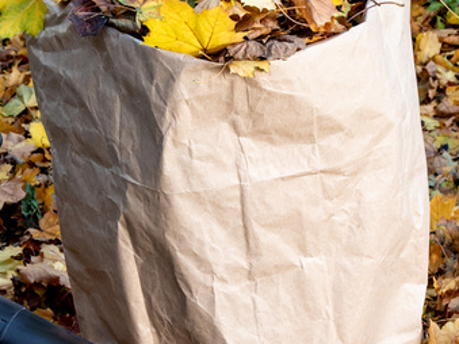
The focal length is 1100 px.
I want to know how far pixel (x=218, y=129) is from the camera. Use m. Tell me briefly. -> It's 1.17m away.
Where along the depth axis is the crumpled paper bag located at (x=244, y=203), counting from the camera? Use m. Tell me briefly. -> Its depth is about 1.20m.
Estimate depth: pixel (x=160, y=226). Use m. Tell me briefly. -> About 1.22m.
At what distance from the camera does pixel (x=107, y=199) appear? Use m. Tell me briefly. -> About 1.26m.
